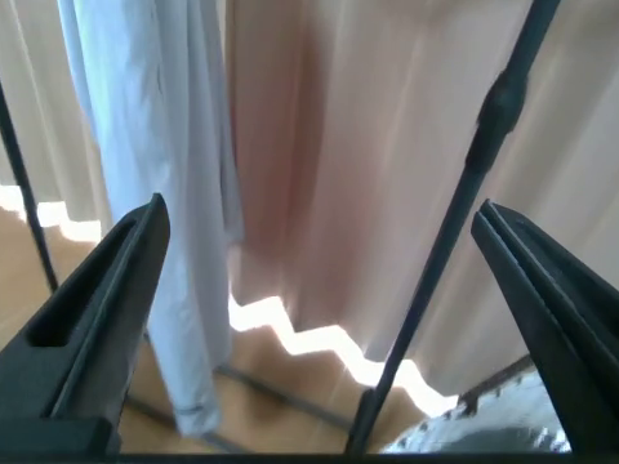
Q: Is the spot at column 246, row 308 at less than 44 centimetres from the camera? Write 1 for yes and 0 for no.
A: 0
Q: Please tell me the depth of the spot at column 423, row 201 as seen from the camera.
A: 70.5 centimetres
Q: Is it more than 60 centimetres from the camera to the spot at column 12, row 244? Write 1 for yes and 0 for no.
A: 1
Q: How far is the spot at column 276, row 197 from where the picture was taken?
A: 81.4 centimetres
